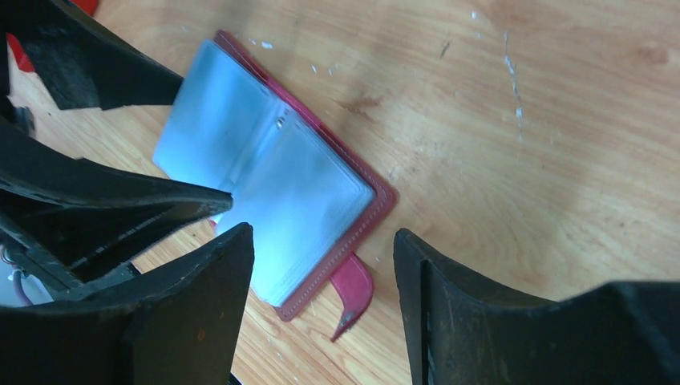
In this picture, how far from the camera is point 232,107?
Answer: 20.4 centimeters
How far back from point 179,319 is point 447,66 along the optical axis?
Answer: 7.2 centimeters
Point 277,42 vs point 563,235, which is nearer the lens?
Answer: Point 563,235
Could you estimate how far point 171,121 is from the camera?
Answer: 22.4 centimeters
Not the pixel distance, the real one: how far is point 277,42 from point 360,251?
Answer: 12.8 centimeters
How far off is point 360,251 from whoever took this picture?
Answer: 18.1 centimeters
